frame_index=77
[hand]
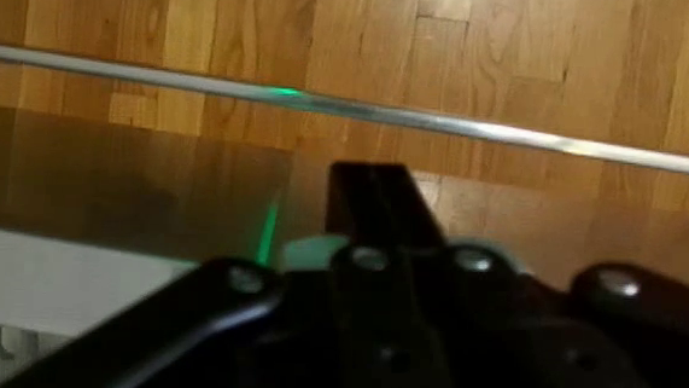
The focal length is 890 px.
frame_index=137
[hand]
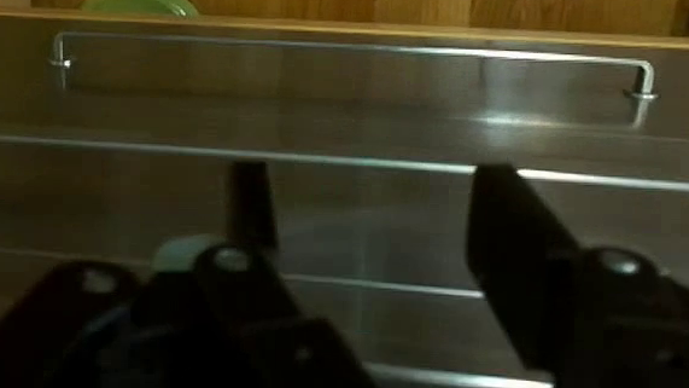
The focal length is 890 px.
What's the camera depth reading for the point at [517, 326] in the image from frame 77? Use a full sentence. Looking through the camera, the point at [517, 326] in the image from frame 77 is about 4.4 inches away.
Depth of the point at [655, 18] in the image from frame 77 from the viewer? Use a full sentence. The image puts the point at [655, 18] in the image from frame 77 at a depth of 40.1 inches.
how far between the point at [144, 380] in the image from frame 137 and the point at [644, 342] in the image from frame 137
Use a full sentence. The direct distance between the point at [144, 380] in the image from frame 137 and the point at [644, 342] in the image from frame 137 works out to 2.4 inches.
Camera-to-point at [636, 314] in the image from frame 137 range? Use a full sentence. The range from the camera to the point at [636, 314] in the image from frame 137 is 4.8 inches.
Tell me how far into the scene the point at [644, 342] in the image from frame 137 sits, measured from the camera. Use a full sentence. The range from the camera to the point at [644, 342] in the image from frame 137 is 4.2 inches.
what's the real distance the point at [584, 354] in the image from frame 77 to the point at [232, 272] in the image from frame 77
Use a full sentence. As the crow flies, the point at [584, 354] in the image from frame 77 to the point at [232, 272] in the image from frame 77 is 1.8 inches.
